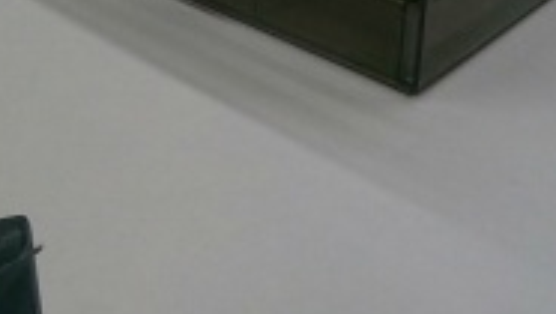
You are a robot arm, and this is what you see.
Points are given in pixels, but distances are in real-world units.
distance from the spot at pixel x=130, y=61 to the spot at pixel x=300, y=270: 131 millimetres
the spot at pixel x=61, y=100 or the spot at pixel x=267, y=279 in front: the spot at pixel x=267, y=279
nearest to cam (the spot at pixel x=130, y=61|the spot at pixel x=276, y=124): the spot at pixel x=276, y=124
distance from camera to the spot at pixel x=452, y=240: 176 millimetres
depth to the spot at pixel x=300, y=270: 171 millimetres
